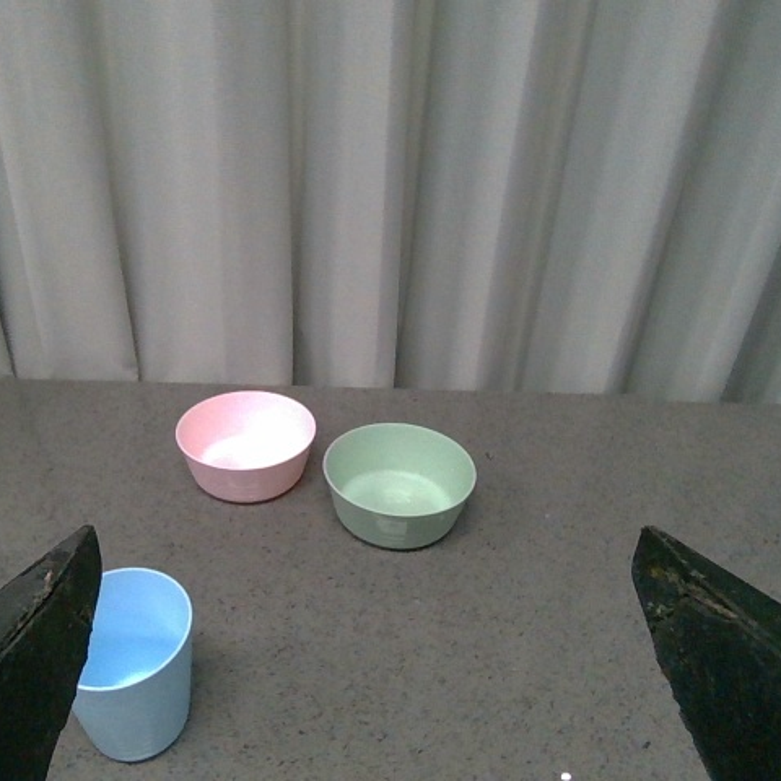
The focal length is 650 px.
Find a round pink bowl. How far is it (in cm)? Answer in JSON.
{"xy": [244, 440], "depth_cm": 61.1}
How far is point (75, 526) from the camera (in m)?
0.52
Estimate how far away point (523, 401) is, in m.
0.69
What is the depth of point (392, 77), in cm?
55.9
